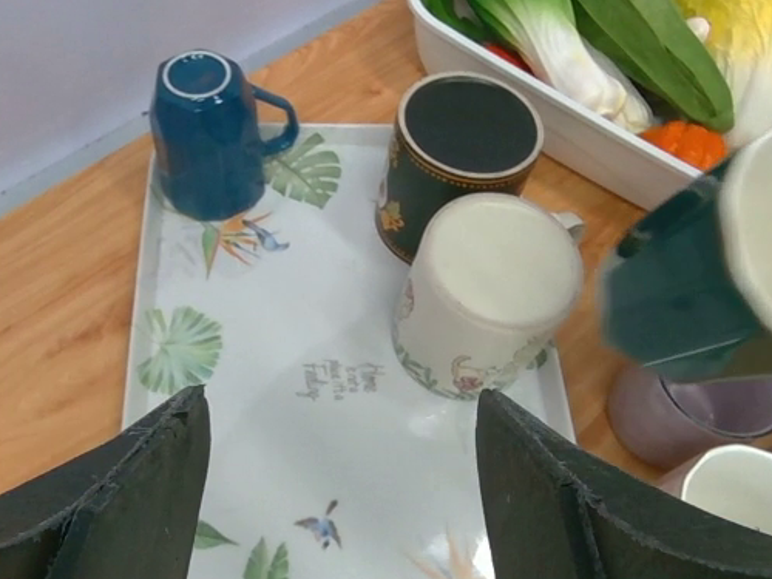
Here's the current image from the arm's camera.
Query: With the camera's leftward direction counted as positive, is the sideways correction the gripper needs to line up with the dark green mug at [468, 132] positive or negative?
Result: negative
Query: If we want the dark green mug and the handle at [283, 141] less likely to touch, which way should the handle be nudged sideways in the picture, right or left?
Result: left
